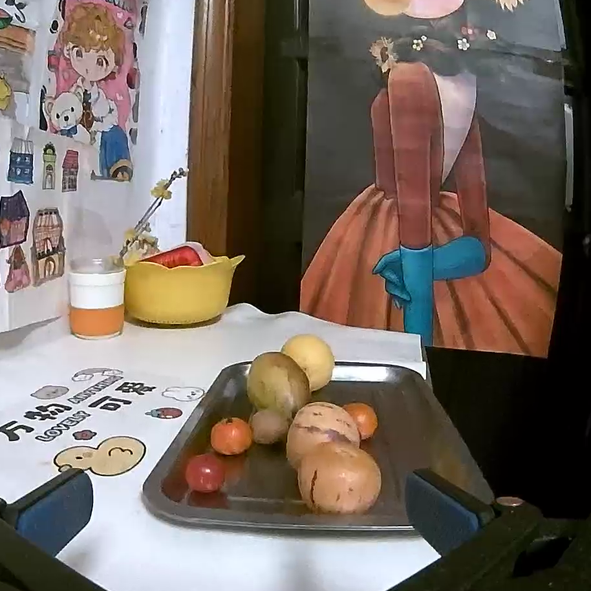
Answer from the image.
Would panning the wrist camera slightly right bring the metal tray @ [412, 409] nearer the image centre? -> Yes
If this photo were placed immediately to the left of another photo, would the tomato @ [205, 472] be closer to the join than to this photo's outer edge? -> No
